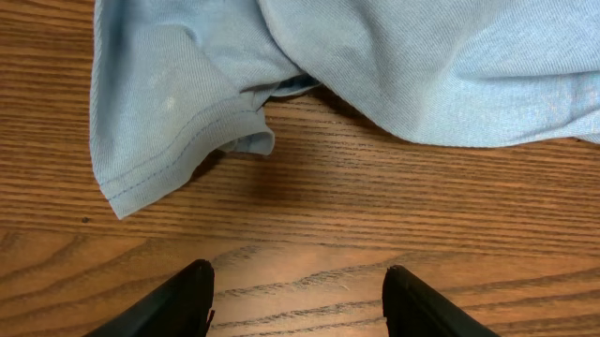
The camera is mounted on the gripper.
<question>Which way, and how far, should the hand shift sideways to be centered on the blue cloth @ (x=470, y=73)? In cm, please.</question>
<answer>7.2 cm to the right</answer>
<question>How far forward, along the gripper's axis, is the blue cloth from the tips of the jaws? In cm, please.</question>
<answer>Roughly 6.3 cm</answer>
